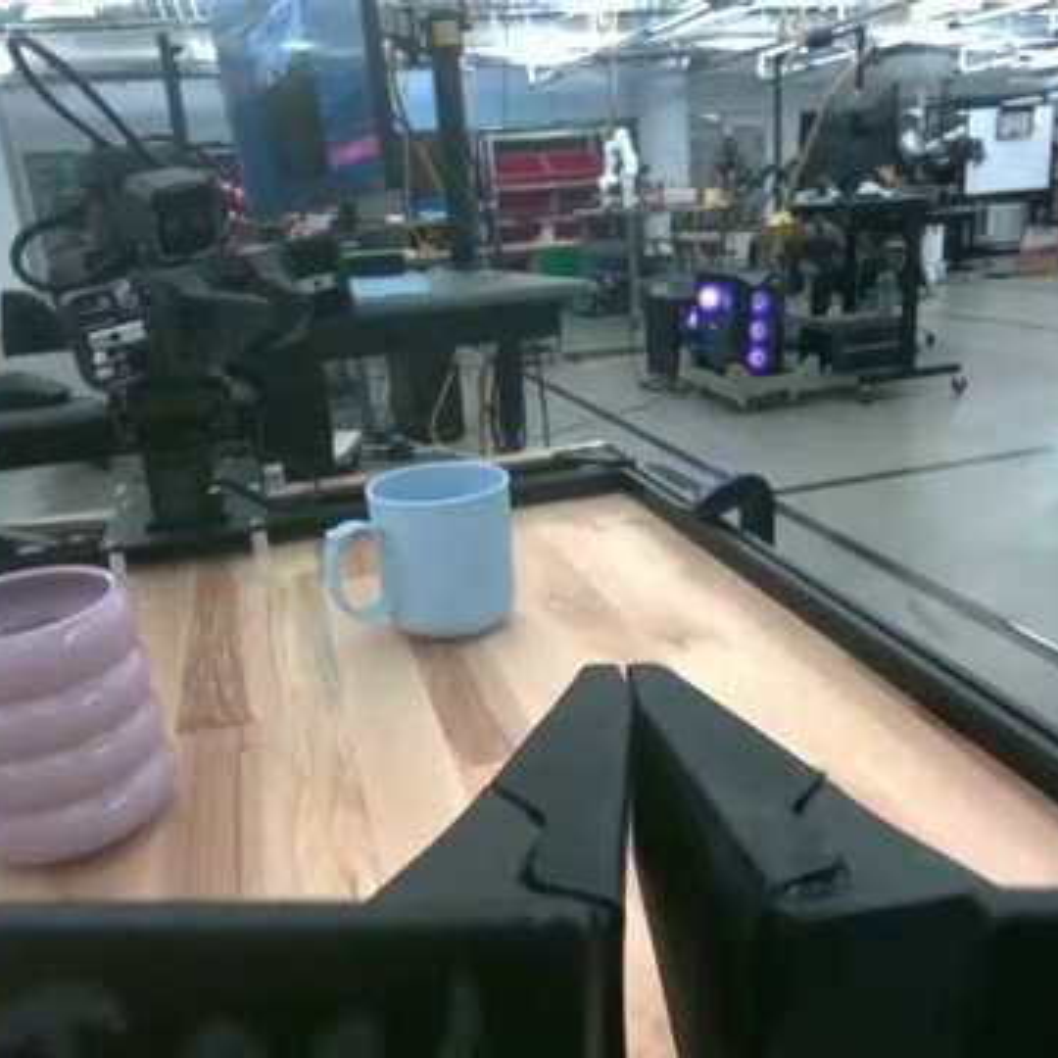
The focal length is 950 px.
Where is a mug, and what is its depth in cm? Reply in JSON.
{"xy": [439, 524], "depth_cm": 54.4}
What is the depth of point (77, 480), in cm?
113.2
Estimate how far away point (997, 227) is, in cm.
642.2
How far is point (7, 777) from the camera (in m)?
0.38
